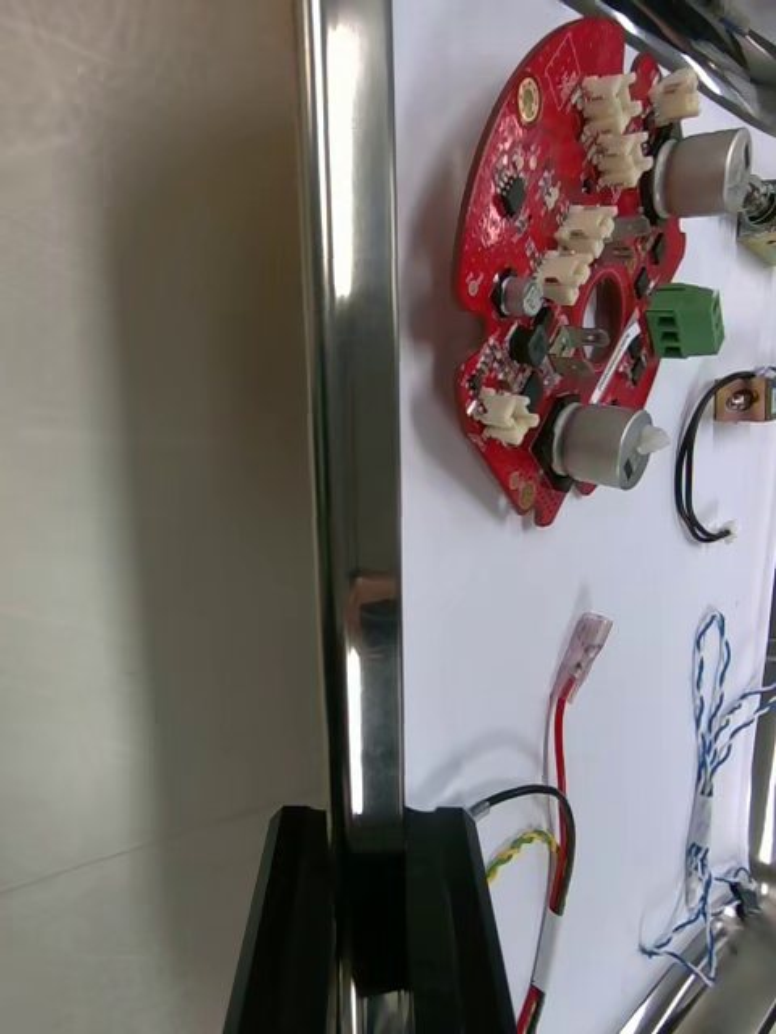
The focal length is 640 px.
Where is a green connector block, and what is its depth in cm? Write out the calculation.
Position in the image: (678, 320)
Edges: (680, 285), (689, 355)
Size in pixels = √((689 - 680)² + (355 - 285)²) = 71 px
Physical size ≈ 2.3 cm
Distance from the camera = focal length · physical size / size in pixels = 640 · 2.3 / 71 = 20.7 cm
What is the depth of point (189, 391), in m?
0.138
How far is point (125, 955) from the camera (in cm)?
15.5
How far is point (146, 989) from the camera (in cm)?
15.9
